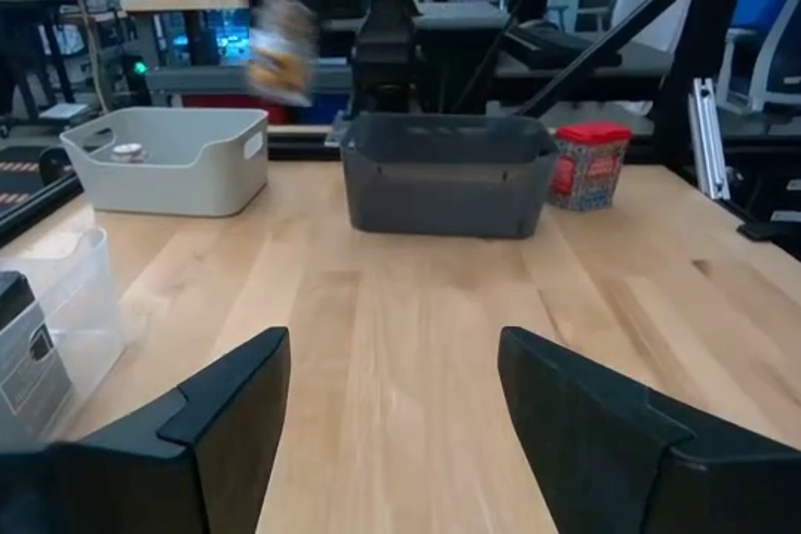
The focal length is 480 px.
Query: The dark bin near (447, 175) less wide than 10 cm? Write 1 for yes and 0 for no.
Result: 0
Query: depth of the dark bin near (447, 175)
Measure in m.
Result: ~0.421 m
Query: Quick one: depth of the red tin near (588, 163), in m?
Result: ~0.469 m
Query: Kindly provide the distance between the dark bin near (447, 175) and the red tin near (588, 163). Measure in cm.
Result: ~15.8 cm
